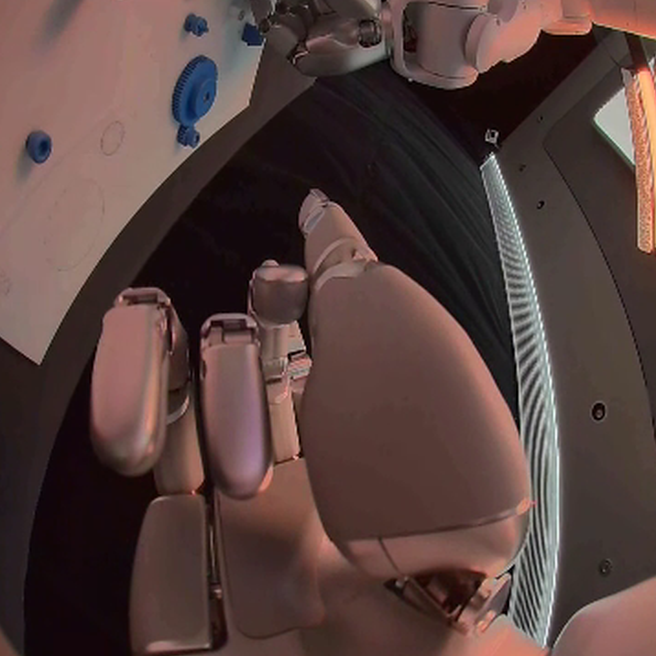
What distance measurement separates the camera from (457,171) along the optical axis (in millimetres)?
1825

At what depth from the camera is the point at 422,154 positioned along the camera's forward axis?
147.9cm

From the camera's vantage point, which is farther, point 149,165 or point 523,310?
point 523,310

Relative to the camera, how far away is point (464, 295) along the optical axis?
48.10 inches

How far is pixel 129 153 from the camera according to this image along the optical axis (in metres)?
0.15

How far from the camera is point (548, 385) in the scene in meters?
1.15

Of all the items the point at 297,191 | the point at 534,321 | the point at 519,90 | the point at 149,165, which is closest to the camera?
the point at 149,165

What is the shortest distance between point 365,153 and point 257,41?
0.99 metres

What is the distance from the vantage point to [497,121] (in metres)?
2.13

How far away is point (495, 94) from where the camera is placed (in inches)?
76.43

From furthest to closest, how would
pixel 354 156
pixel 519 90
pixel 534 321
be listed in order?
1. pixel 519 90
2. pixel 534 321
3. pixel 354 156

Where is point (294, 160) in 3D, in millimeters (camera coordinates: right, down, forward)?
(-124, -476, 797)

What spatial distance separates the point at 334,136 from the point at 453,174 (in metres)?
1.30

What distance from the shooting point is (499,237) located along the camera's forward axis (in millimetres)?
1892

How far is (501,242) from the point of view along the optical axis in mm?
1857

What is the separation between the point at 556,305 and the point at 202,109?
1.98 meters

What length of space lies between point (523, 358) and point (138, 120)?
6.432 feet

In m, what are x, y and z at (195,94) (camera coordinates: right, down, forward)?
(-0.129, -0.175, 0.173)

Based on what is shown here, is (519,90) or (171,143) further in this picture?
(519,90)

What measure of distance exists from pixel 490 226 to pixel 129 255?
2.48 metres

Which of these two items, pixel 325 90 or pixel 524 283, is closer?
pixel 325 90

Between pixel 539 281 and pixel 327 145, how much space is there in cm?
168.4

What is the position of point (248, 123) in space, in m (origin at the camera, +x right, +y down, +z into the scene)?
(-0.149, -0.296, 0.377)
